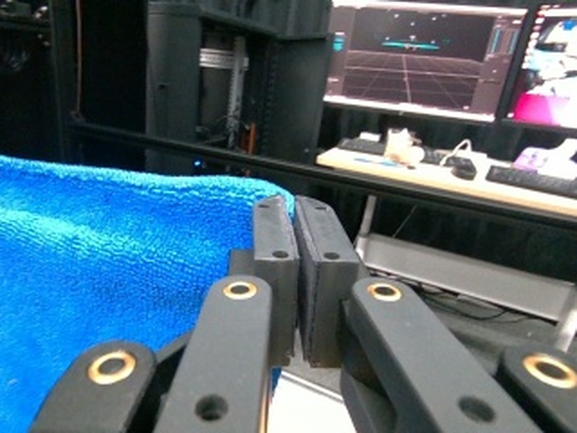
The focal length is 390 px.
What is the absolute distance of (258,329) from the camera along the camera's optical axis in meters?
0.061

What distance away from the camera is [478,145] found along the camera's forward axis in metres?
1.451

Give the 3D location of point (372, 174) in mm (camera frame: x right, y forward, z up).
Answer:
(227, 1097, 116)

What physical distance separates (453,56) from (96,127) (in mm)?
1218

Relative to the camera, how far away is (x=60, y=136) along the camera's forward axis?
1294 mm

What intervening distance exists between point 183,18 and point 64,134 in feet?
1.887

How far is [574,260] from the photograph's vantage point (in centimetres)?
172.6

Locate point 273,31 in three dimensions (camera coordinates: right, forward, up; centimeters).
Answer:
(-7.1, 174.6, 82.7)

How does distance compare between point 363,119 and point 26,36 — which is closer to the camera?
point 26,36

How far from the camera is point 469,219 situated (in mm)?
1806

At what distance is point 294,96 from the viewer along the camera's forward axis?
1.618m

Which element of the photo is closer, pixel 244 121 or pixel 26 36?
pixel 26 36

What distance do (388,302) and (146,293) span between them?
92mm

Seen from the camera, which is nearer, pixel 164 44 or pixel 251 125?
pixel 164 44

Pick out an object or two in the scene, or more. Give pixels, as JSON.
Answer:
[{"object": "cloth", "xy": [29, 291]}]

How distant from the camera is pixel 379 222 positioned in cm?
187.7

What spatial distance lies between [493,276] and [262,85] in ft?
4.229

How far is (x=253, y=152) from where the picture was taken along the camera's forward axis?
200.3 centimetres
